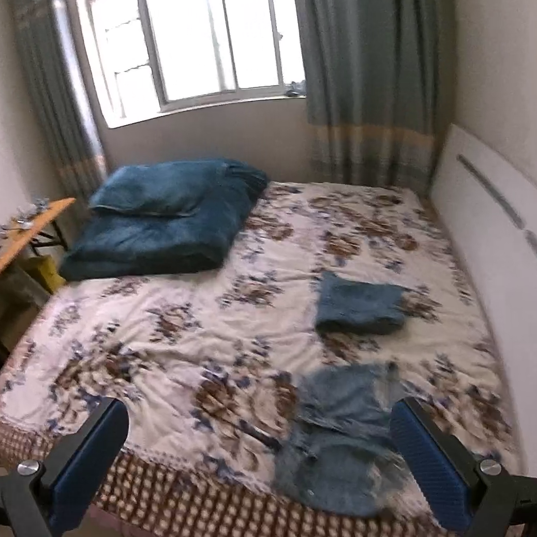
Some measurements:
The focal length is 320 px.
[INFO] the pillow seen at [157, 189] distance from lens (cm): 149
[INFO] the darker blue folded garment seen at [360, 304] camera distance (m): 1.06
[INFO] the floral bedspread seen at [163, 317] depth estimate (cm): 119
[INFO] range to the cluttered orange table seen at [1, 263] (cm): 132
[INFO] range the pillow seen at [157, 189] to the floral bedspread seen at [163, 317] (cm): 72
